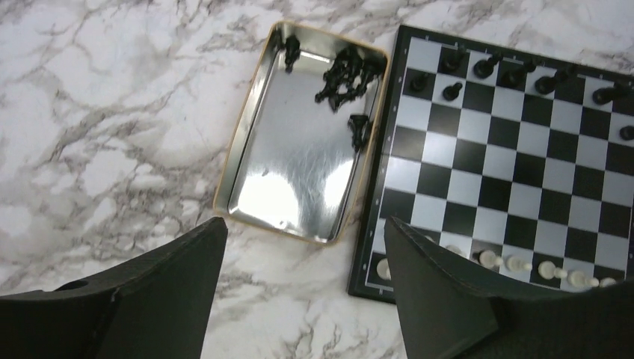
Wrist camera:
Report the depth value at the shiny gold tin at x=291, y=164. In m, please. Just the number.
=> 0.334
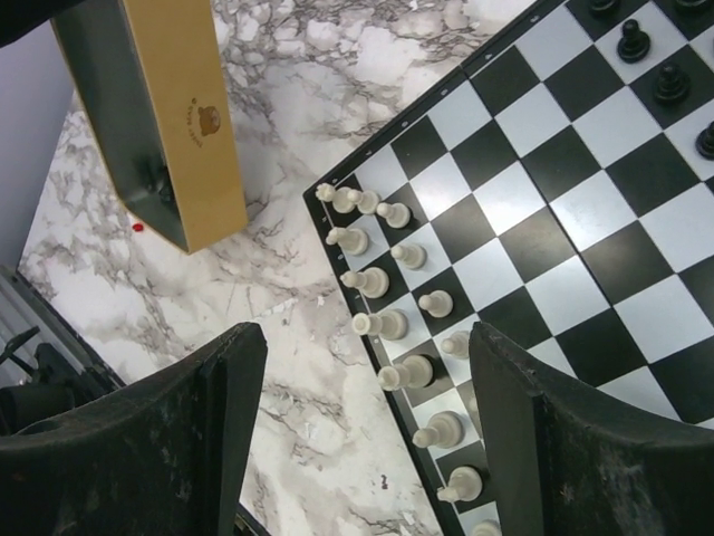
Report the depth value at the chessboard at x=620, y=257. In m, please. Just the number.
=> 0.234
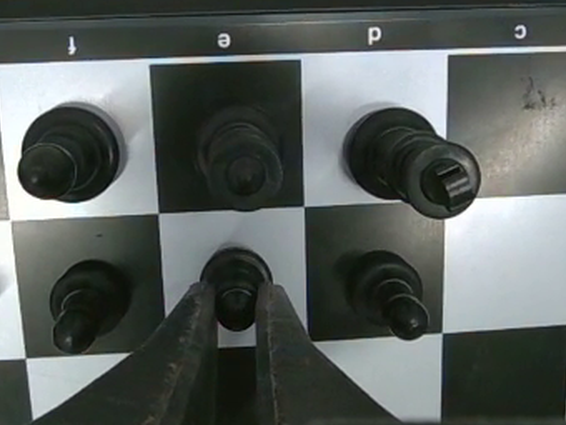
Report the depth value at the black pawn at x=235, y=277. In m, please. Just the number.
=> 0.155
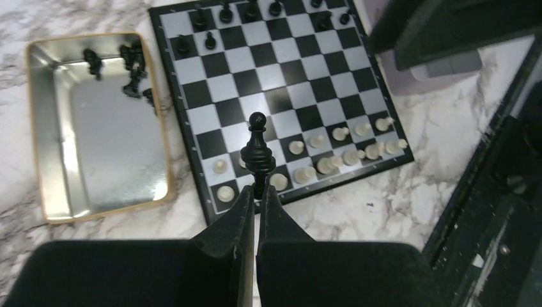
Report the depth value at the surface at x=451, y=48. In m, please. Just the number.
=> 0.150
